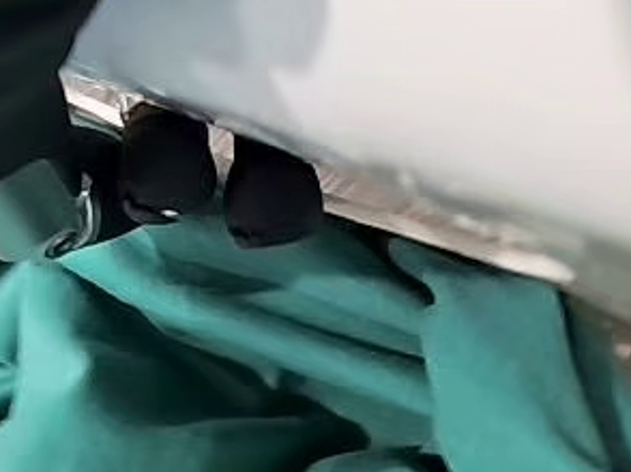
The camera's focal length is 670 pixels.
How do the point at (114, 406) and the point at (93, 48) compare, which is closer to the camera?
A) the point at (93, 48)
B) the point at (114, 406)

A)

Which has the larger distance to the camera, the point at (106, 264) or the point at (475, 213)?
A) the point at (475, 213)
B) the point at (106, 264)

B)

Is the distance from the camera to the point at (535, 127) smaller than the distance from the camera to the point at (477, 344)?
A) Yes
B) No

A)

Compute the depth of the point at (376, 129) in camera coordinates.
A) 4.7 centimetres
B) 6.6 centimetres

B)

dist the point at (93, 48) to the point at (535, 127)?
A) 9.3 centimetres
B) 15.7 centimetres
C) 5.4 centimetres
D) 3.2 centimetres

C)

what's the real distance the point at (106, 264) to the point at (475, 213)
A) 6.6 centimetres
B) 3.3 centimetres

A)

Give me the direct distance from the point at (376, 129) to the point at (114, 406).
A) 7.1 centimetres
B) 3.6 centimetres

A)

